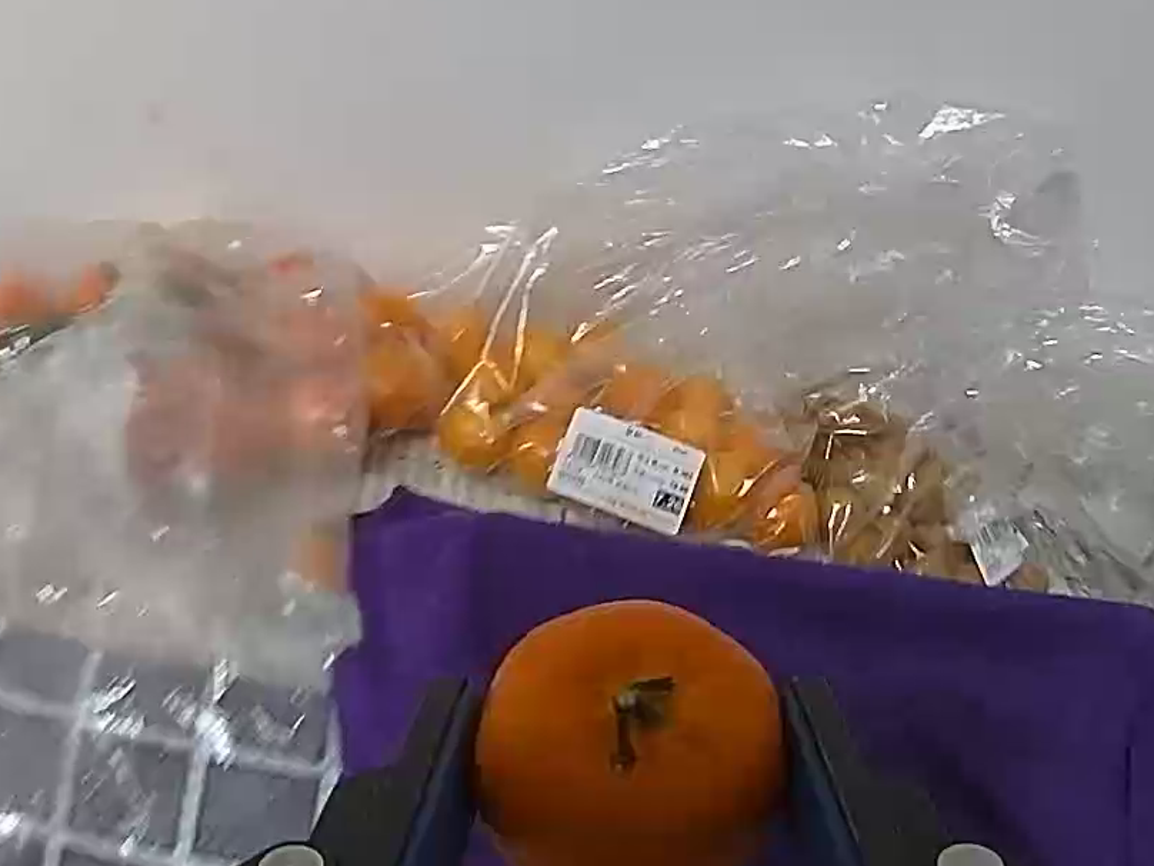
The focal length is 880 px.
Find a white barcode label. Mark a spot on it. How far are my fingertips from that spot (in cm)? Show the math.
Where the fingertips would meet: at (626, 704), depth ≈ 13.1 cm
White barcode label: at (621, 468), depth ≈ 35.7 cm
Ahead = object depth − fingertip depth = 35.7 − 13.1 = 22.6 cm
Right of the fingertips ≈ -0.2 cm
Down from the fingertips ≈ -3.8 cm
Straight-line distance = √(ahead² + right² + down²) = √(22.6² + (-0.2)² + (-3.8)²) = 22.9 cm
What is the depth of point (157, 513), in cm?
26.3
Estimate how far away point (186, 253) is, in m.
0.30
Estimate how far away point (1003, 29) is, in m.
0.34
